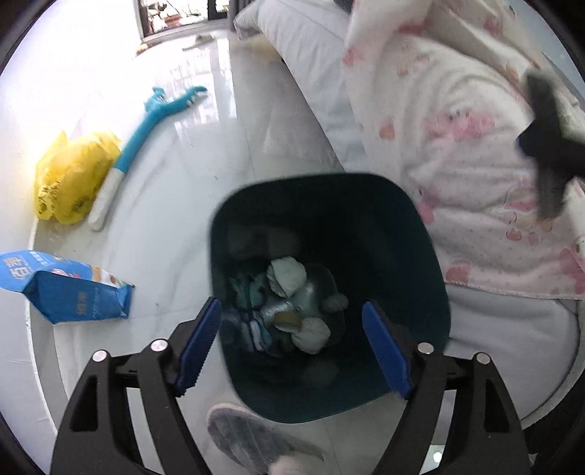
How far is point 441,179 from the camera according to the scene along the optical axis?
182 mm

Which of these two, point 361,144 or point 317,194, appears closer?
point 317,194

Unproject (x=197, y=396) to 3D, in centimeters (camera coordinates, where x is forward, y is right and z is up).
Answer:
(35.8, -19.4, -32.3)

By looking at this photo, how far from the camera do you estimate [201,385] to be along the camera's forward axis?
36.8 cm

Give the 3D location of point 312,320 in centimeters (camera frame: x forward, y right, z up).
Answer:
(40.8, 4.0, -15.0)

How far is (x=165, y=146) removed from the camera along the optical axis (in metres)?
0.571

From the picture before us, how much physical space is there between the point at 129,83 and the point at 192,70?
40.2 centimetres

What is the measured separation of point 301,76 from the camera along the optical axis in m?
0.408

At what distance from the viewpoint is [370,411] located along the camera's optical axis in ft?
1.218

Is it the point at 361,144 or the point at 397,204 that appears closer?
the point at 397,204

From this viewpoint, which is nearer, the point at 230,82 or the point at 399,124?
the point at 399,124

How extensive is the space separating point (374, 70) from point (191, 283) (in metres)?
0.500

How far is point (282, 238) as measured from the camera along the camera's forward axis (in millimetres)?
340

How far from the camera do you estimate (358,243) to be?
13.77 inches

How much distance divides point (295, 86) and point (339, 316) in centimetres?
83.1

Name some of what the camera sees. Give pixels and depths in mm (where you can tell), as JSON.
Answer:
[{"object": "pink-patterned quilt", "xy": [457, 146], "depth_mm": 155}, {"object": "blue carton", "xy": [62, 289]}, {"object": "dark teal trash bin", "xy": [421, 256], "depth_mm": 226}, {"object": "grey slipper", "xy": [249, 439]}, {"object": "yellow plastic bag", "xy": [70, 175]}]

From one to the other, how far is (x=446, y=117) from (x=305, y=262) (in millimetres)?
373

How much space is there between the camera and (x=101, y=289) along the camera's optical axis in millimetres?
307
